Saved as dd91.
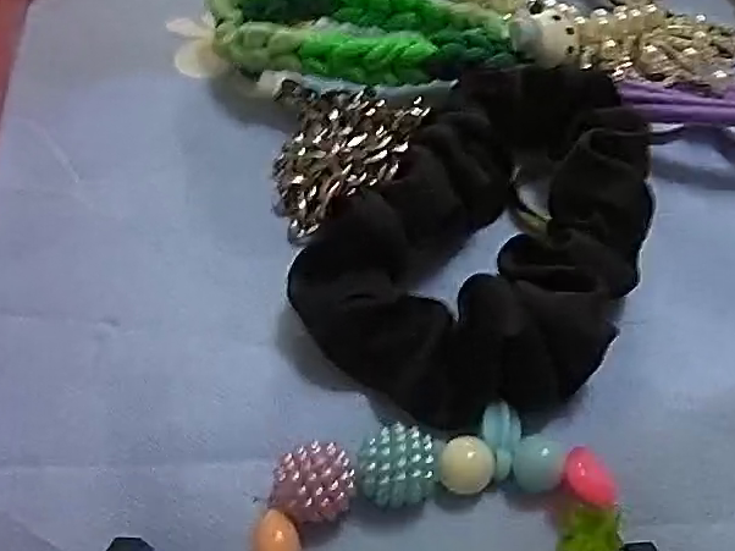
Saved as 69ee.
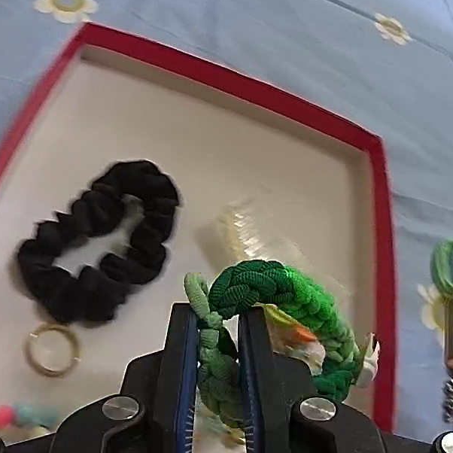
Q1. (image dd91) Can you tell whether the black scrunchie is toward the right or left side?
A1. right

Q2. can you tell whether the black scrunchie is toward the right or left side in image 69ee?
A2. left

